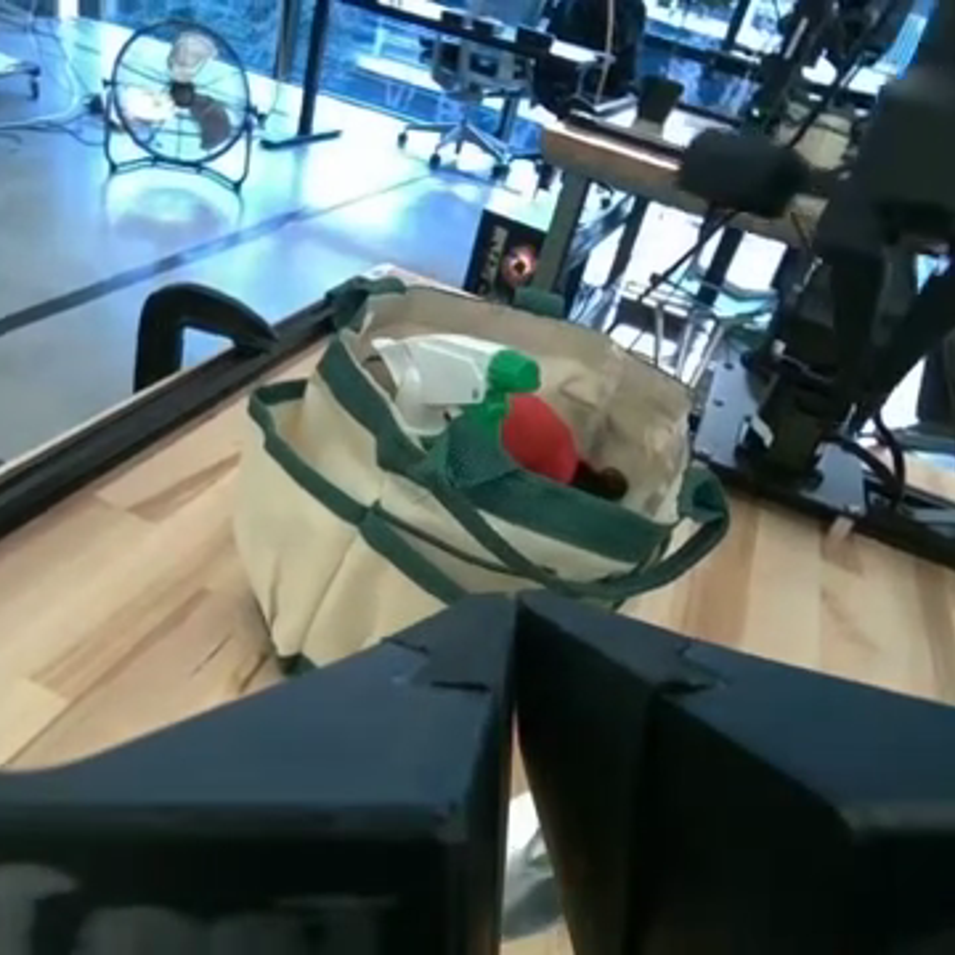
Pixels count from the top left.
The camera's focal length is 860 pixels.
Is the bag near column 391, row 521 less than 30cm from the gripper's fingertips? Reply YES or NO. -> YES
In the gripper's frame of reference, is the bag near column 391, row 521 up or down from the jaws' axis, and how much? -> 6.2cm down
